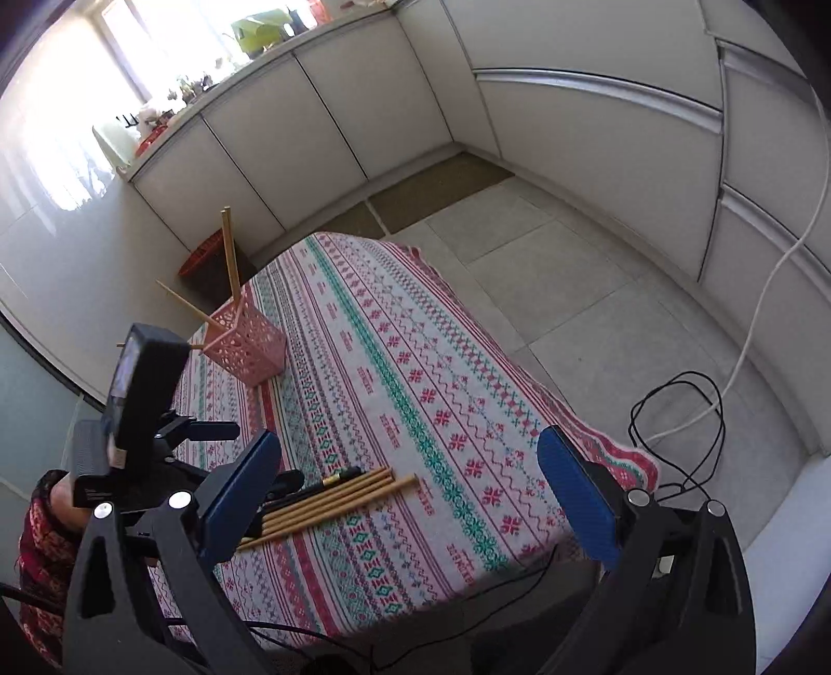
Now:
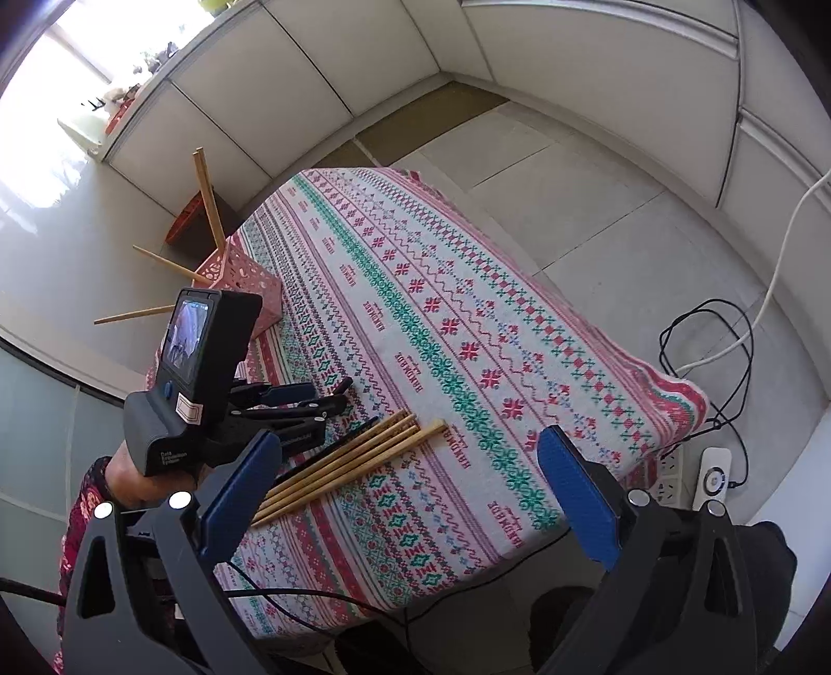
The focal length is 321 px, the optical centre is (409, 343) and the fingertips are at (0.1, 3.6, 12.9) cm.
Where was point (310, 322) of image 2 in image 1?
[309, 379]
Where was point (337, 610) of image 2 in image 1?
[305, 632]
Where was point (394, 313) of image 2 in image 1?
[383, 380]
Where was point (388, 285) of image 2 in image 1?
[380, 354]
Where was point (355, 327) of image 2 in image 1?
[348, 388]
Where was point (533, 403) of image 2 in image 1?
[492, 464]
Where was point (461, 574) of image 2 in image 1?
[419, 605]
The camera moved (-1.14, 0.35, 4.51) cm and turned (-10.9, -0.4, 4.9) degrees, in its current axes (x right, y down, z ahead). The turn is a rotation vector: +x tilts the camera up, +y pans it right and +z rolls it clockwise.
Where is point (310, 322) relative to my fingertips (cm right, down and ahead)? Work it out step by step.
Same point in image 1: (309, 379)
Lens distortion: small
Corrected for the turn = (309, 379) rotated by (10.9, 0.4, -4.9) degrees = (313, 326)
Shift in y = 326 - 322 = 4 px, too small to triangulate
Estimated depth: about 34.1 cm
Right of the camera: about -10.9 cm
Down from the camera: about -2.2 cm
Offset = (right, down, depth) - fingertips = (-10.9, -2.2, 34.1) - (0.1, 3.6, 12.9) = (-11.0, -5.8, 21.2) cm
Would the fingertips close on that exact spot? no
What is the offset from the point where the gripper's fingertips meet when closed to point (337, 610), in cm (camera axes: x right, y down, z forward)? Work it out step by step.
Same point in image 1: (305, 632)
Lens distortion: too large to triangulate
Estimated depth: about 20.0 cm
Right of the camera: about -6.3 cm
Down from the camera: about 23.2 cm
Offset = (right, down, depth) - fingertips = (-6.3, 23.2, 20.0) - (0.1, 3.6, 12.9) = (-6.4, 19.6, 7.1) cm
Would the fingertips close on that exact spot? no
